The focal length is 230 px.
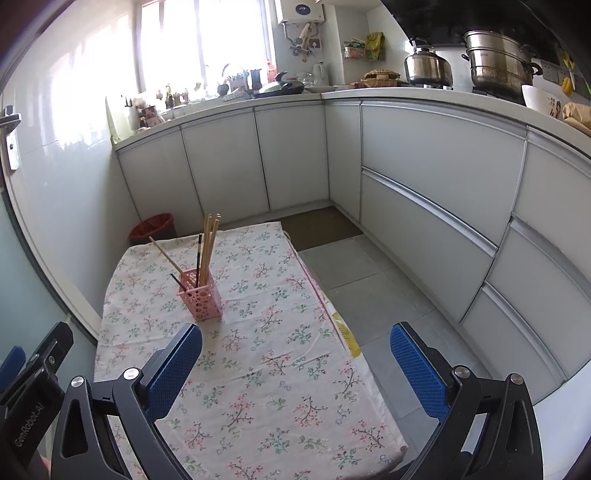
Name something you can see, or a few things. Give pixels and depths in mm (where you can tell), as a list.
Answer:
- floral tablecloth [266, 369]: 381 mm
- pink perforated holder [200, 297]: 448 mm
- red bin [152, 230]

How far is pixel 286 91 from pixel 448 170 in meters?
0.978

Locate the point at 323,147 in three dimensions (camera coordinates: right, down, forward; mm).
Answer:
(158, -670, 1241)

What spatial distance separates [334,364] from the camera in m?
0.373

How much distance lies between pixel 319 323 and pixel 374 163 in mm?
744

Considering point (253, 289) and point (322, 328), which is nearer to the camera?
point (322, 328)

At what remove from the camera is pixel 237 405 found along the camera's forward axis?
32.5 cm

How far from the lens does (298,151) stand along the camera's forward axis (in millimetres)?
1215

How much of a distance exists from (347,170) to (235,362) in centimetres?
106.0

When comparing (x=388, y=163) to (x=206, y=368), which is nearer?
(x=206, y=368)

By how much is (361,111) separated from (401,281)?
2.536ft

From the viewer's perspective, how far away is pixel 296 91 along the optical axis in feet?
3.464

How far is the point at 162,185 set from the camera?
1062 mm

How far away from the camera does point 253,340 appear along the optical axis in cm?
43.6

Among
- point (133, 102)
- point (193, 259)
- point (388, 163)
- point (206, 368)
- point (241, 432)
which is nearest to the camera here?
point (241, 432)

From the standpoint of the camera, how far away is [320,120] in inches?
44.69

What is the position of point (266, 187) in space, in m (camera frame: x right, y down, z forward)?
(-0.183, -0.427, 1.288)

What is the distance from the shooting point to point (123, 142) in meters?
0.818
